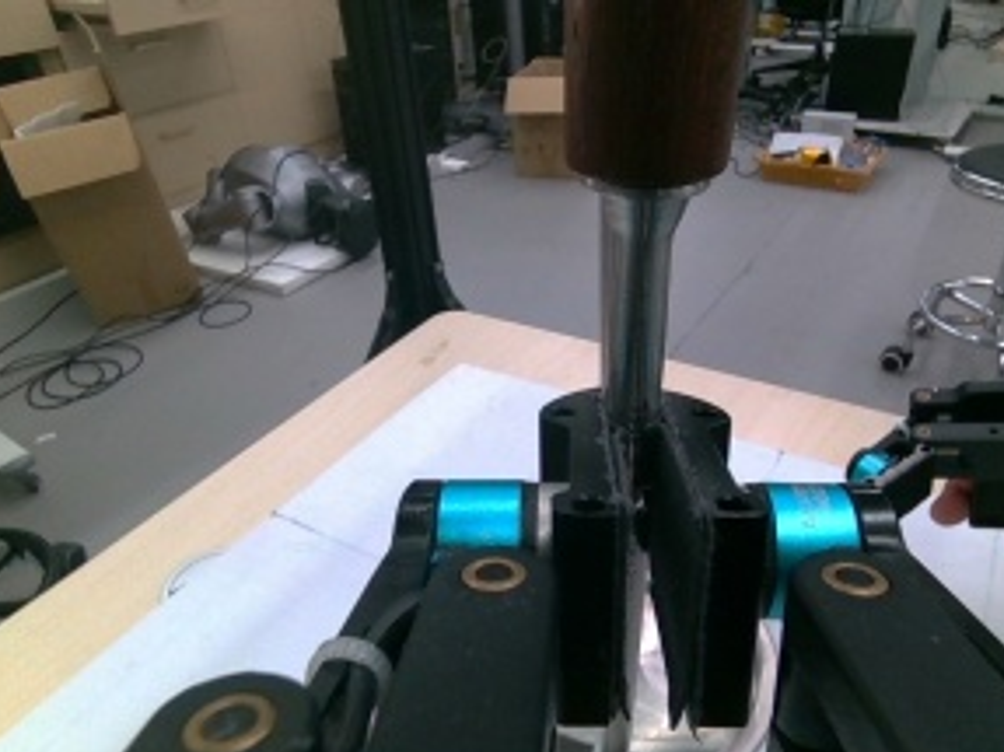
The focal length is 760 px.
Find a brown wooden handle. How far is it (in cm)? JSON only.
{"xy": [652, 50], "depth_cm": 7.8}
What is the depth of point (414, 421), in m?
0.533
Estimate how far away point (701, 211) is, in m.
2.562
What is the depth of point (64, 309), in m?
2.179
